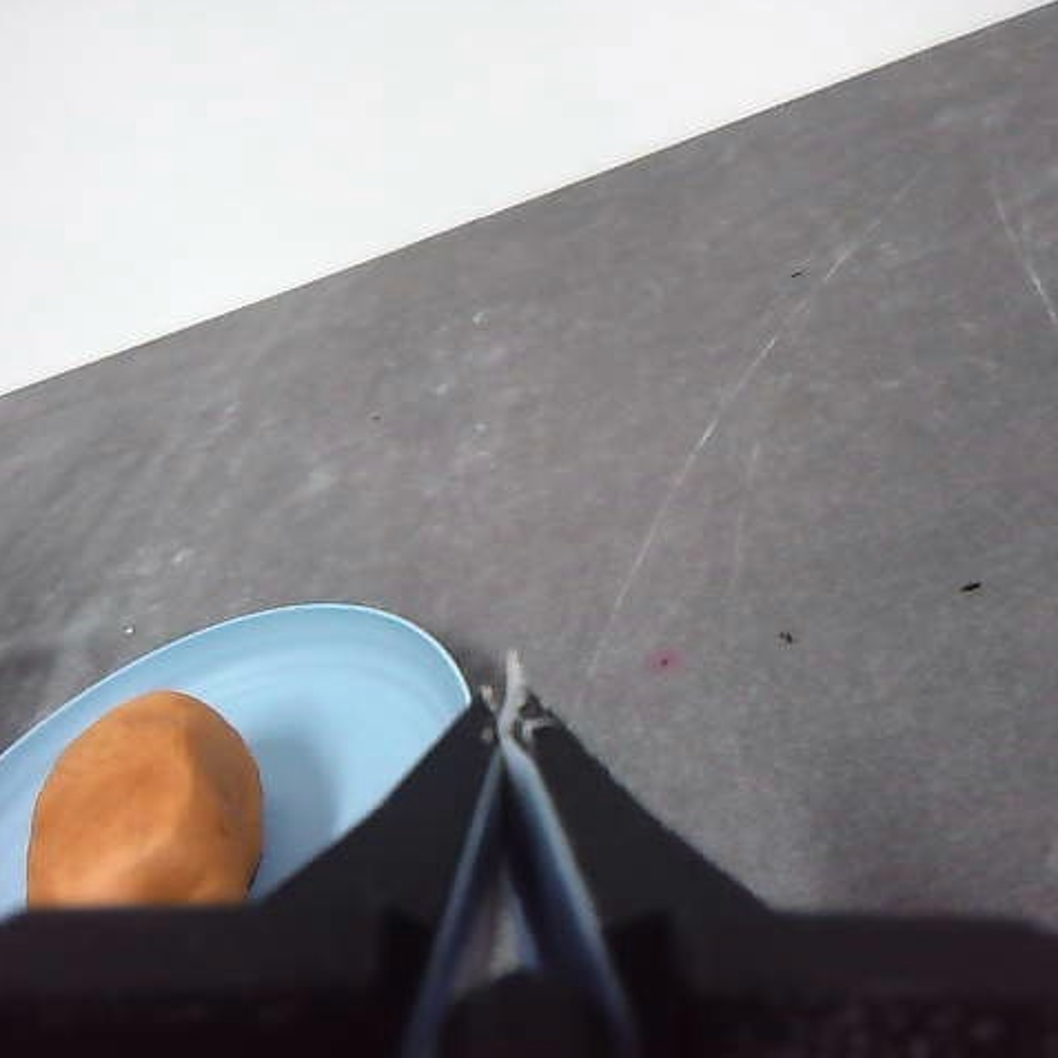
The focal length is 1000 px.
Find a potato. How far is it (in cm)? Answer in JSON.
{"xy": [147, 804], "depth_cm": 25.0}
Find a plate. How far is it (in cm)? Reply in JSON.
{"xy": [336, 673], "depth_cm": 34.3}
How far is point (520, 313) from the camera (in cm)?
56.4
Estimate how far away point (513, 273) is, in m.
0.62
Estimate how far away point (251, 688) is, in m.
0.35
